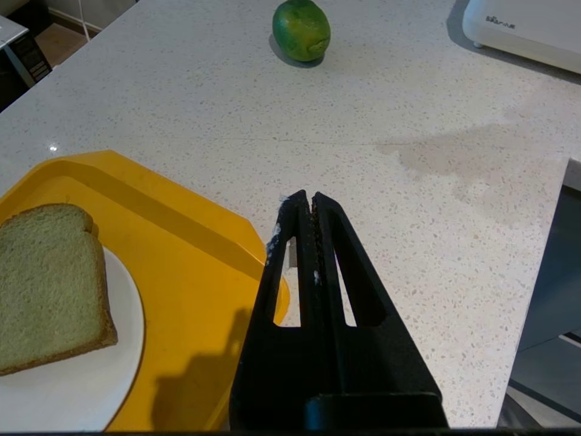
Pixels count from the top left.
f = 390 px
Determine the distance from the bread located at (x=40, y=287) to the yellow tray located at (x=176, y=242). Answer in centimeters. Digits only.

12.1

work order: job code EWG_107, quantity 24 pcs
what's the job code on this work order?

EWG_107

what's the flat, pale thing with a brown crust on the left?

a slice of bread

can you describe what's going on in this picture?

a black two-fingered gripper is pointing over a pale speckled countertop. on the left there's a yellow tray holding a white plate with a slice of bread on it, and a green fruit sits further back. part of a white appliance shows at the top right, and there's a faint stain or wet patch on the counter.

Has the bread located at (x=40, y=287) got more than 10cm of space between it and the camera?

yes

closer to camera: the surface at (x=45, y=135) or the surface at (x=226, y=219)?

surface at (x=226, y=219)

